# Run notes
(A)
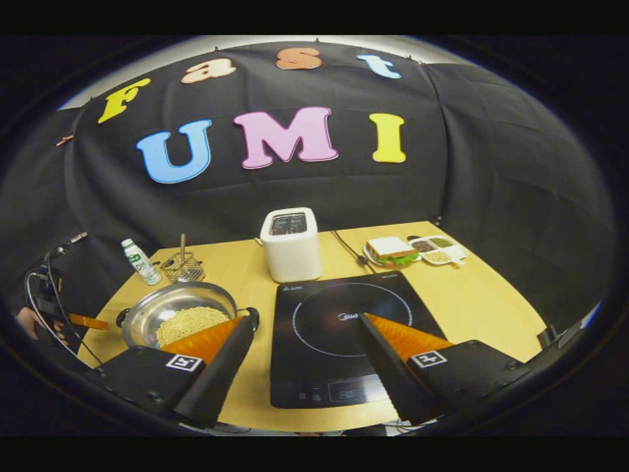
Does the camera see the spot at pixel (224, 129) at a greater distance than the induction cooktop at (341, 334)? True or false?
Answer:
true
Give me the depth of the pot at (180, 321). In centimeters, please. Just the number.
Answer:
31.8
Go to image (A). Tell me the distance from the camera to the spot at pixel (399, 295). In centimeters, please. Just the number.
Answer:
35.3
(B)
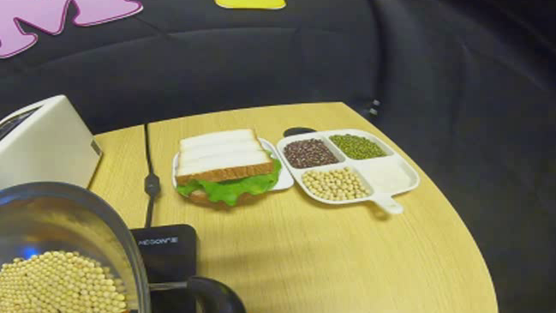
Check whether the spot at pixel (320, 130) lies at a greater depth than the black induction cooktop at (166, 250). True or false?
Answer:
true
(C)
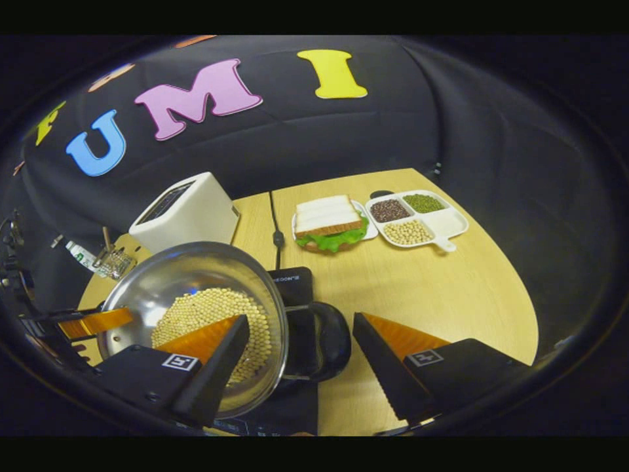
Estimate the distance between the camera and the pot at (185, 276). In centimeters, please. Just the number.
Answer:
20.6
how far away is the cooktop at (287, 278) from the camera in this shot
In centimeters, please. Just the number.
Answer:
22.8
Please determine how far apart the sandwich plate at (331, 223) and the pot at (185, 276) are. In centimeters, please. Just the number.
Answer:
21.2
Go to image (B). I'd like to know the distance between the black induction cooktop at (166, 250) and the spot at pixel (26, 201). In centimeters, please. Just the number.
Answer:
13.5
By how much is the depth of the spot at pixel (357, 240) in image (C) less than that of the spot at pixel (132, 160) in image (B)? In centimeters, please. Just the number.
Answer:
5.8
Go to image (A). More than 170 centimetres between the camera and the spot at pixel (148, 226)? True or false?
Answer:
false
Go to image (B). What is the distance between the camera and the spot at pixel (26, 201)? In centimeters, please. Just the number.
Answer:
13.6
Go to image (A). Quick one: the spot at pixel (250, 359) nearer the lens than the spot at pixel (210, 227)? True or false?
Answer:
true
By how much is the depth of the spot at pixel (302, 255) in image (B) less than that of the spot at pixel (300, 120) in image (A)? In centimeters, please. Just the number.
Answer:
44.1
